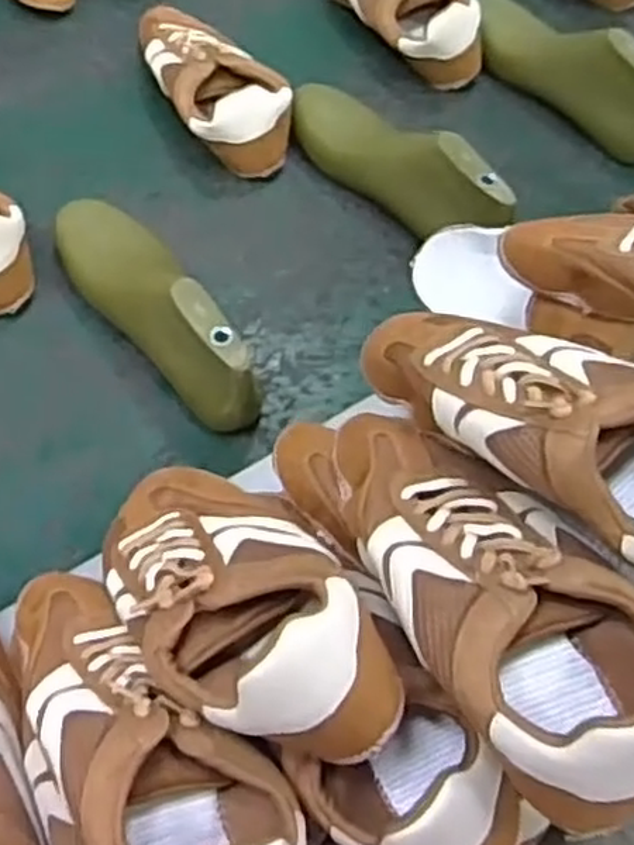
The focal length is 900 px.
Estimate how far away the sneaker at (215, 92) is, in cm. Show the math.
Edge pixels: (142, 15), (287, 157)
True size across the line of sight ≈ 19.3 cm
Size in the image = √((287 - 142)² + (157 - 15)²) = 203 px
Distance = focal length · true size / size in the image = 900 · 19.3 / 203 = 85.6 cm
